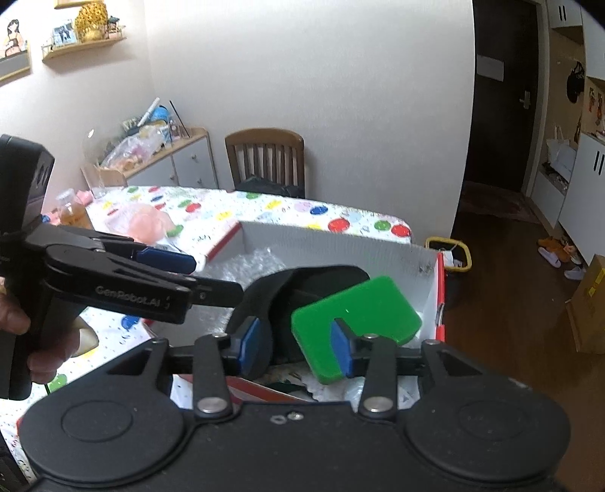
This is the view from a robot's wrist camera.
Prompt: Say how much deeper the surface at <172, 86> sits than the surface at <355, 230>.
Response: 67 centimetres.

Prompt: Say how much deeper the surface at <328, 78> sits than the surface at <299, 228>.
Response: 64 centimetres.

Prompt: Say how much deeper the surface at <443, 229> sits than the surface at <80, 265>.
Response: 113 centimetres.

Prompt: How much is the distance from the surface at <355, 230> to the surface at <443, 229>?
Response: 94 centimetres.

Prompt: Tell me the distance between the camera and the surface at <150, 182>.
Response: 103 centimetres.

